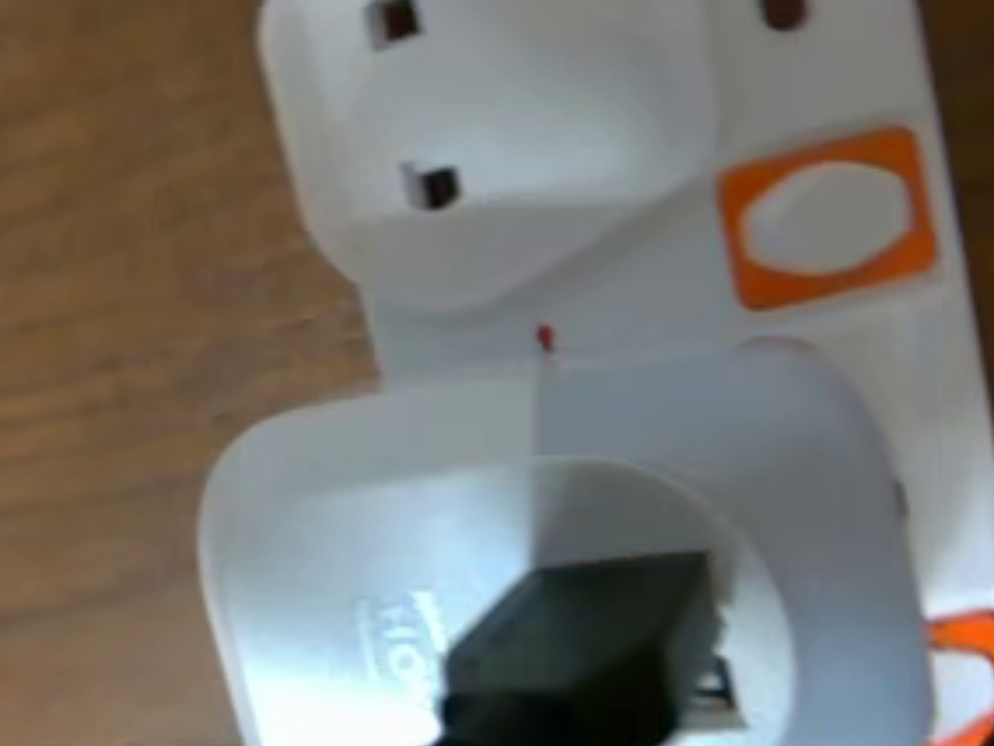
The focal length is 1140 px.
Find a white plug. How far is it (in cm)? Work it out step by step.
Location: (481, 26)
Edge pixels: (281, 122), (700, 38)
Size in pixels = √((700 − 281)² + (122 − 38)²) = 427 px
True size ≈ 4.6 cm
Distance = focal length × true size ÷ size in pixels = 1140 × 4.6 ÷ 427 = 12.3 cm
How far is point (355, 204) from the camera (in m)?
0.131
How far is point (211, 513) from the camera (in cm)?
11.6
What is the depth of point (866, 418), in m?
0.102
